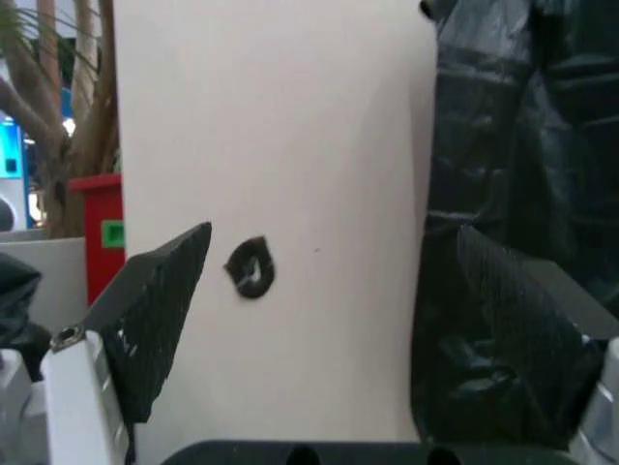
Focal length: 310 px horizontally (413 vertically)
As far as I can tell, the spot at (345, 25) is 16 inches from the camera.
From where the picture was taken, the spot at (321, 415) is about 18 inches away.
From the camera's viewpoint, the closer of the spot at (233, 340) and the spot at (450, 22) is the spot at (450, 22).
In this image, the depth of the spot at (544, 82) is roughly 15 inches.
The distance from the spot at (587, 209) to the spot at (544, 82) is 5 inches.
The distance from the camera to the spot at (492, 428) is 15 inches.
